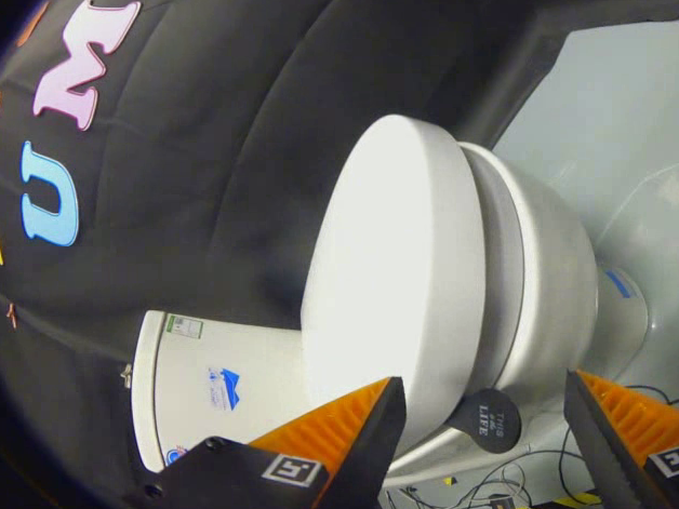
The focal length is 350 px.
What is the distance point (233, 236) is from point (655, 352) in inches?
37.23

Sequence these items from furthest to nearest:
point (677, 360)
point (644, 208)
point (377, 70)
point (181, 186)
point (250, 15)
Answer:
point (181, 186)
point (377, 70)
point (250, 15)
point (644, 208)
point (677, 360)

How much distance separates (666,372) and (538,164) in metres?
0.526

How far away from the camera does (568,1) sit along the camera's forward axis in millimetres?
530

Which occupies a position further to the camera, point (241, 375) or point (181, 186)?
point (181, 186)

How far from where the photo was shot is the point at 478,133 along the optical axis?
2.663 feet

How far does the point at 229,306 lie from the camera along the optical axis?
1.070 m

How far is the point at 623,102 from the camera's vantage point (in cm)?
43.1

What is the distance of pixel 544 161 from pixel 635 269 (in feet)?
1.111

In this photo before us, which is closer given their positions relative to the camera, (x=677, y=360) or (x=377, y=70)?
(x=677, y=360)

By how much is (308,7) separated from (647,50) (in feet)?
2.330

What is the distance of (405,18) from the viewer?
0.615 m

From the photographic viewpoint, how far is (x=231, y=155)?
78.5 centimetres

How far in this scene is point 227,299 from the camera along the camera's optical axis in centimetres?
105.1

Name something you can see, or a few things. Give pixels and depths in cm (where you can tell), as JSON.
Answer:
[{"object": "lid", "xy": [394, 263]}, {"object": "seat", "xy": [501, 263]}, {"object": "tank", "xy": [215, 382], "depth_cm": 48.6}, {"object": "bowl", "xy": [555, 285]}]

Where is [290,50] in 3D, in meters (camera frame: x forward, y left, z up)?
(0.642, 0.154, 0.478)

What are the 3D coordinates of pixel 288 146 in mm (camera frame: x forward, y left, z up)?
(790, 135, 276)

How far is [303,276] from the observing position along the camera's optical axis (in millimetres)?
1036
